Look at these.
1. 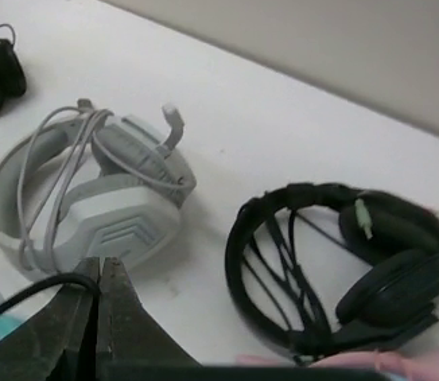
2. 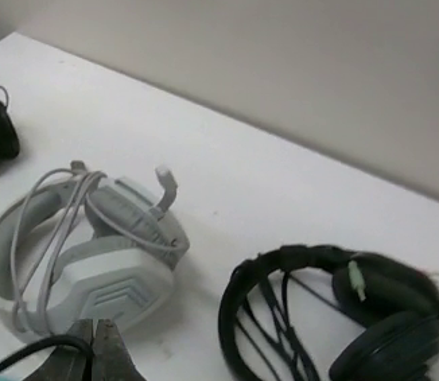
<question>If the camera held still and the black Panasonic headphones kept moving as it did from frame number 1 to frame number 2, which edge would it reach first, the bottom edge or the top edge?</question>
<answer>the bottom edge</answer>
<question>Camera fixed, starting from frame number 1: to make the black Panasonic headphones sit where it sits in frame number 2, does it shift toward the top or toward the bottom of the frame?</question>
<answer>toward the bottom</answer>
